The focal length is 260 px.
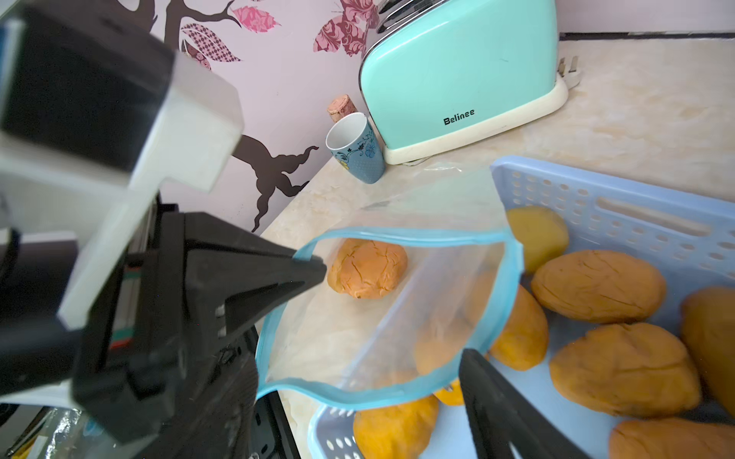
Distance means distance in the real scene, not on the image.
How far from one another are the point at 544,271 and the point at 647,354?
0.261 feet

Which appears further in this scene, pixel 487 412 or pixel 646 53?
pixel 646 53

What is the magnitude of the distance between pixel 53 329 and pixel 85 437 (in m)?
0.695

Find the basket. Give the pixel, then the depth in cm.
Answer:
[629,188], 21.4 cm

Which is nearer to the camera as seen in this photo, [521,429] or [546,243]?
[521,429]

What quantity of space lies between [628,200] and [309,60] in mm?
555

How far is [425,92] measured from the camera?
36.0cm

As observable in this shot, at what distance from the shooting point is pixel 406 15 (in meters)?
0.326

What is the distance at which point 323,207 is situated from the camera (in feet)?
1.739

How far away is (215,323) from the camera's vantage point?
0.452 ft

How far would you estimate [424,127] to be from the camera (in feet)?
1.320

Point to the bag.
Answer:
(365, 268)

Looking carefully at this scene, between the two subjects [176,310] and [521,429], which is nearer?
[521,429]

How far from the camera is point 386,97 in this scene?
377 mm

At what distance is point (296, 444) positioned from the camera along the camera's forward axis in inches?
12.57

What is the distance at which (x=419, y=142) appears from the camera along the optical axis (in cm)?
42.5

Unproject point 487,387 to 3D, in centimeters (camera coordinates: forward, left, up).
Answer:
(8.1, -4.1, -4.9)

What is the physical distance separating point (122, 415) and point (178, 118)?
110mm

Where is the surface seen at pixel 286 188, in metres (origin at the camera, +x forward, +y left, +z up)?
(0.647, 0.180, 0.076)
